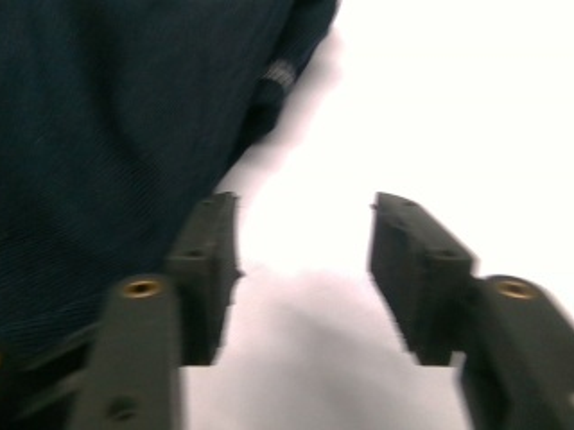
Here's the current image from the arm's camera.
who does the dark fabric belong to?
i can't tell who owns it from the photo.
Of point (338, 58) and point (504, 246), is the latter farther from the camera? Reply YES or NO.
NO
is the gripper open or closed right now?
it's open
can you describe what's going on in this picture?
a dark two-fingered gripper reaches in from the bottom of the view over a bright white surface. a piece of dark, bluish fabric fills the upper left, with a small pale patch near its edge. the rest of the surface looks empty.
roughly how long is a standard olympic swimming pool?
50 metres
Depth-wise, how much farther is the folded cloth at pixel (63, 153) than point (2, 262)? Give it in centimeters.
approx. 3.1cm
